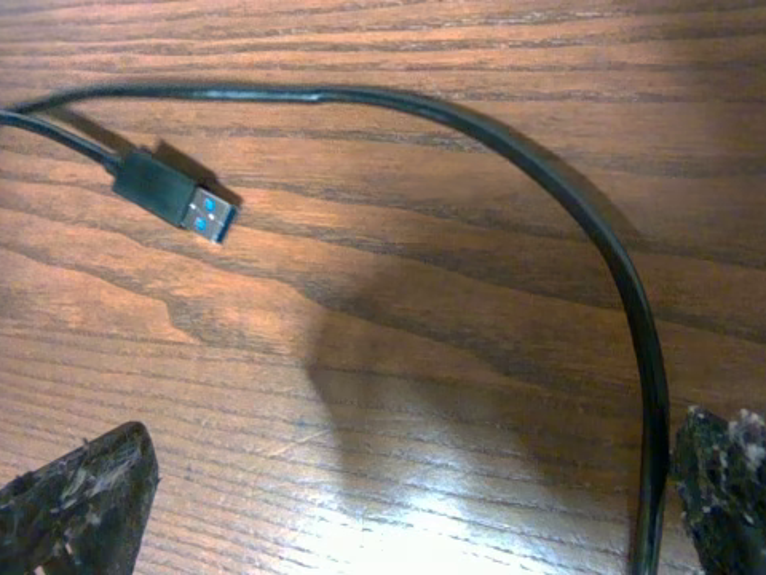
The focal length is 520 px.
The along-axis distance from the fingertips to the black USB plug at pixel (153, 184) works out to 82 millimeters.
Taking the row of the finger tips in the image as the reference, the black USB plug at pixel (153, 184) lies above it.
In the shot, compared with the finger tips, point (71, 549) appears lower.
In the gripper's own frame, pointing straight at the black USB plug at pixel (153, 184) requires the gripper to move up.
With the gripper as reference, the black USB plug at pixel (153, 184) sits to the left.
